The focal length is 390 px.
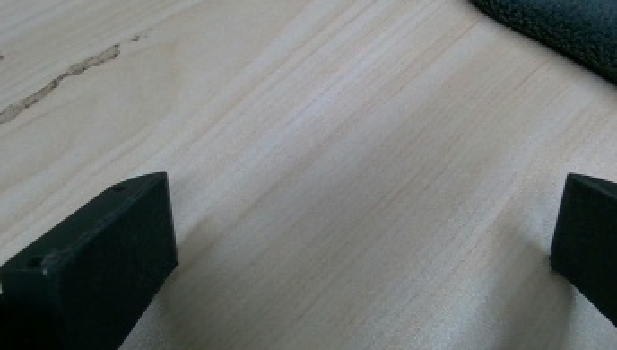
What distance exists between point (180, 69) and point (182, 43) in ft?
0.035

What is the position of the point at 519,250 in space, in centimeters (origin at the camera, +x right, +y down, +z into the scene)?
(5.4, 1.9, 9.7)

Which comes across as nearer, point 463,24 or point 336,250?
point 336,250

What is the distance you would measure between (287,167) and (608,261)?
7.6cm

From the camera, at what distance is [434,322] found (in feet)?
0.301

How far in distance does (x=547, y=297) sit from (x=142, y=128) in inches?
4.65

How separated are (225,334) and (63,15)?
0.123 m

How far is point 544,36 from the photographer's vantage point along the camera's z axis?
12.2 centimetres

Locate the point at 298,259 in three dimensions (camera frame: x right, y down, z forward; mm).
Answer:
(-2, 21, 99)

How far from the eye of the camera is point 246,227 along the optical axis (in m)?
0.103

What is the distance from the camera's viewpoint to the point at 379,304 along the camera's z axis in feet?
0.308

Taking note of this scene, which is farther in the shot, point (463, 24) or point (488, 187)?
point (463, 24)

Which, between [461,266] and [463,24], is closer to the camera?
[461,266]

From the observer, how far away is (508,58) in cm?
12.2

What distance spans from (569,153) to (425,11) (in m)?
0.066

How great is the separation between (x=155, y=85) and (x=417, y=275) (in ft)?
0.313

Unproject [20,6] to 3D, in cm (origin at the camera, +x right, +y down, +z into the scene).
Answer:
(-10.2, -6.0, 14.1)

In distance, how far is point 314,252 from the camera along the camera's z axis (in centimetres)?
10.0

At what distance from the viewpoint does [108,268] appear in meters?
0.066

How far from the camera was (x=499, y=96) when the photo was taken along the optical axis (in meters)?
0.117

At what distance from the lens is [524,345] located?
0.290 feet
